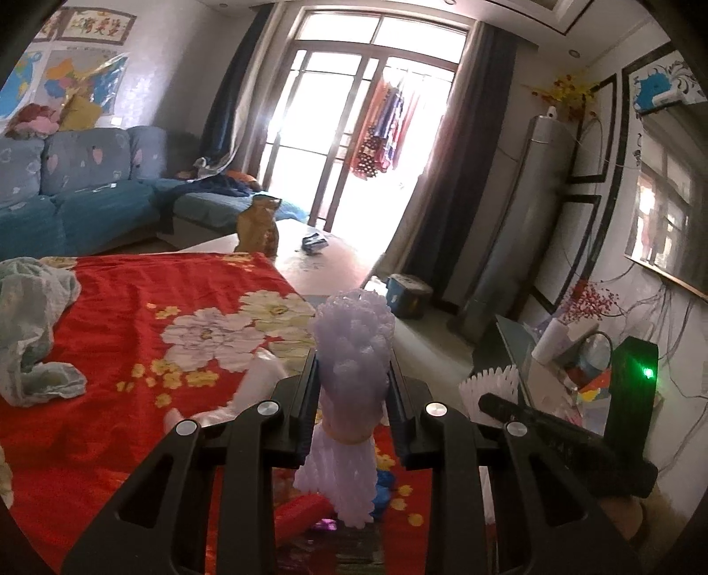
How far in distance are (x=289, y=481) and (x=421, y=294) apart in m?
1.748

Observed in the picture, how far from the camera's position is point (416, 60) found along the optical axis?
1.738 metres

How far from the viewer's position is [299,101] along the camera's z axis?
2186mm

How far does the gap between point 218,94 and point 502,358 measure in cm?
307.4

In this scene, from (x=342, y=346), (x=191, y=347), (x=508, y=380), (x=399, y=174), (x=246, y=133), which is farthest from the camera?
(x=399, y=174)

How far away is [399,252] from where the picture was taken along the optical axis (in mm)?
2088

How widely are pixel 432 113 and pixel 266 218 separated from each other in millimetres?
2247

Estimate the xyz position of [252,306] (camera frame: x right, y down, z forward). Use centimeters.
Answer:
(-18.7, 3.0, 48.1)

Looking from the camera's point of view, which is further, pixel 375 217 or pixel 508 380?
pixel 375 217

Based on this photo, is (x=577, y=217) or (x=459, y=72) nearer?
(x=577, y=217)

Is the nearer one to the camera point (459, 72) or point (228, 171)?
point (459, 72)

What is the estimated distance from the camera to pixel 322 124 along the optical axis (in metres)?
2.232

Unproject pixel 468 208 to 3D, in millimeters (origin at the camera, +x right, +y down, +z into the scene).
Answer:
(874, -618, 1848)

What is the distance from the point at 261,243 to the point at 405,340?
42.00 inches

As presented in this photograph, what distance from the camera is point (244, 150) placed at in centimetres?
229.5

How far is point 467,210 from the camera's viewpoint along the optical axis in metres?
1.854

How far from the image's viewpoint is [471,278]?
201.4cm

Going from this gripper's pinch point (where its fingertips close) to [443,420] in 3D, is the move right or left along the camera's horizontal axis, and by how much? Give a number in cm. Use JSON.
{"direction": "right", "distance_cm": 2.7}

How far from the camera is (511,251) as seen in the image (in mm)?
1581

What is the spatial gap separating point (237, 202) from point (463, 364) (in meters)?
1.821

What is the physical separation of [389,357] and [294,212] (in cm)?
212.9

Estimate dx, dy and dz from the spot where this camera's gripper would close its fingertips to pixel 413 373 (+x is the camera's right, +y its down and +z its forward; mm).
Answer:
(328, 409, 1251)

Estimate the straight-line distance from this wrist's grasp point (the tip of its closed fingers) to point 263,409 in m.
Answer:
0.063

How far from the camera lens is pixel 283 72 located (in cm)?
203.8

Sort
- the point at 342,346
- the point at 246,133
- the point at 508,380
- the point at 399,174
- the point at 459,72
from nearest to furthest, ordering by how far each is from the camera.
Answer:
1. the point at 342,346
2. the point at 508,380
3. the point at 459,72
4. the point at 246,133
5. the point at 399,174

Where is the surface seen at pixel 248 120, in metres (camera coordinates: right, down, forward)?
(-1.023, -1.678, 2.165)

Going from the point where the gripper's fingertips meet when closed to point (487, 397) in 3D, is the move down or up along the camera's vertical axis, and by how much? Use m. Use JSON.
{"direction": "down", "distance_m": 0.056}
